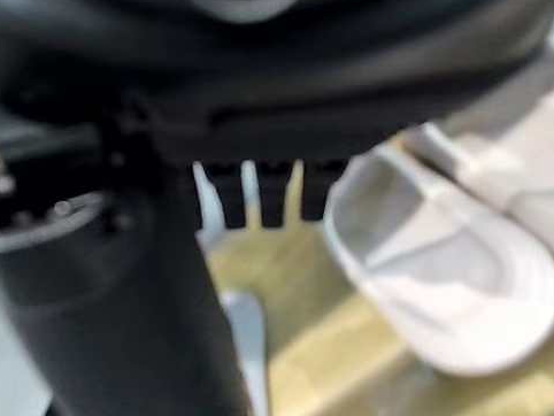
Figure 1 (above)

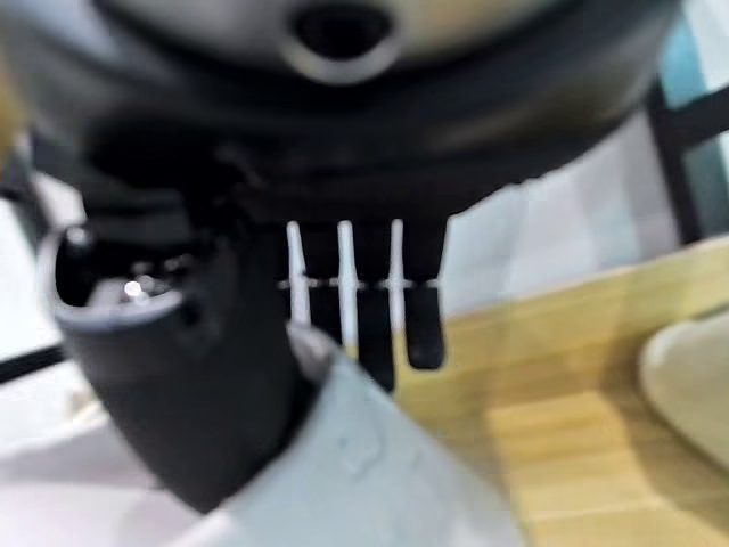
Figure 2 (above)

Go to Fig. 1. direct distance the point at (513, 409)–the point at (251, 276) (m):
0.296
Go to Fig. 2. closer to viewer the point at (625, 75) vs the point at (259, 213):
point at (625, 75)
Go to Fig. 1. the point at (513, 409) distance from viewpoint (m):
0.304
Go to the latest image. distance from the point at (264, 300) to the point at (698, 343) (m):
0.206
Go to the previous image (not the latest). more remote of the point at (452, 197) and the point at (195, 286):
point at (452, 197)
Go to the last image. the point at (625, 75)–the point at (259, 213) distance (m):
0.063
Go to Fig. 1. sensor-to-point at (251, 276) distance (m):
0.445
